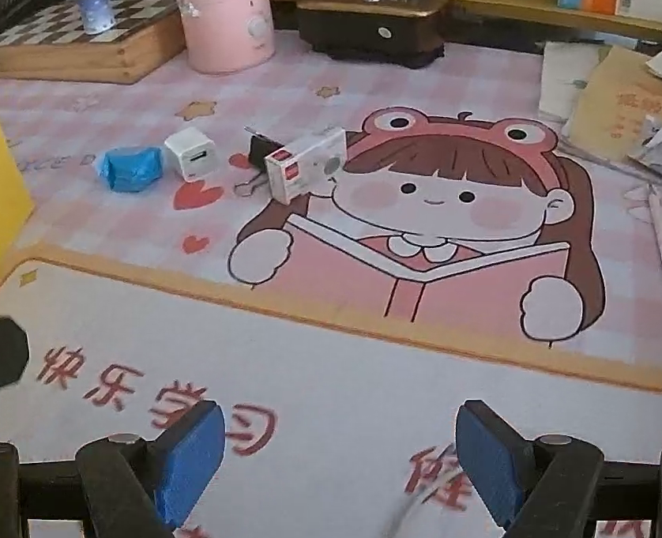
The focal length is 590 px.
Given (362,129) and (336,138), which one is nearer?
(336,138)

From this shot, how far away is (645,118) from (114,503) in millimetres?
432

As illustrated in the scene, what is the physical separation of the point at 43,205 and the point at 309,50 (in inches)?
11.23

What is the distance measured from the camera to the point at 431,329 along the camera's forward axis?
278 mm

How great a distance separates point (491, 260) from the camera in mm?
307

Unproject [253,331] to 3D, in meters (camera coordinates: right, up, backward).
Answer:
(-0.038, -0.031, -0.289)

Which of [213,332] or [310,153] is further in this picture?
[310,153]

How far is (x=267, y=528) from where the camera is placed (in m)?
0.213

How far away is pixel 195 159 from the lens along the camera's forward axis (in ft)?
1.257

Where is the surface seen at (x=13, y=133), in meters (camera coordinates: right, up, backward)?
(-0.304, 0.130, -0.496)

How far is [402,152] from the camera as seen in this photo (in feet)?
1.285

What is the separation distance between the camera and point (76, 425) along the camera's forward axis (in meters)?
0.254

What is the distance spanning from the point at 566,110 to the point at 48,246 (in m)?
0.380

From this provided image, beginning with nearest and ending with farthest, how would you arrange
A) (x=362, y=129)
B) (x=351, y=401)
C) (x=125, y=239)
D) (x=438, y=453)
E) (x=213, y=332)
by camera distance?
(x=438, y=453)
(x=351, y=401)
(x=213, y=332)
(x=125, y=239)
(x=362, y=129)

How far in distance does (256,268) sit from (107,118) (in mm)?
262

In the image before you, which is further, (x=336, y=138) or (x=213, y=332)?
(x=336, y=138)

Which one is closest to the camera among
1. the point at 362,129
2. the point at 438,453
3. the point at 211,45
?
the point at 438,453

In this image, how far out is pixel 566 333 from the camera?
0.266 meters

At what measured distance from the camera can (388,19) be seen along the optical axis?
1.533 ft

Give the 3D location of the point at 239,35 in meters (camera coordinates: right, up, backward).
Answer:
(-0.082, 0.209, -0.495)

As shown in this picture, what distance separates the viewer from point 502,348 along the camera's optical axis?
265 mm

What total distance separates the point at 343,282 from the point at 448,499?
0.426 ft

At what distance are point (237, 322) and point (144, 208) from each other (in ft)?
0.425
